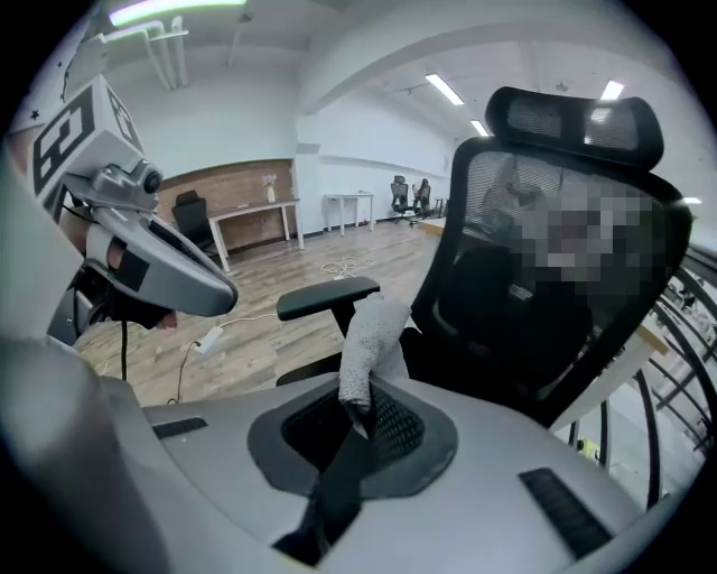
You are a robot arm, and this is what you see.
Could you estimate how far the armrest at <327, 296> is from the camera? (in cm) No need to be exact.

The depth is 36 cm.

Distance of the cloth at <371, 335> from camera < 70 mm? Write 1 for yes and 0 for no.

0

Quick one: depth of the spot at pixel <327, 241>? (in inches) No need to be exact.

109 in from the camera.

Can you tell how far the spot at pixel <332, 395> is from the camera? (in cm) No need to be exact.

8 cm.

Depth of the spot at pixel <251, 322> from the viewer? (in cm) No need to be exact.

About 116 cm.

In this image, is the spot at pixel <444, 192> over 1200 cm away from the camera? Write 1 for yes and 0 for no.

0

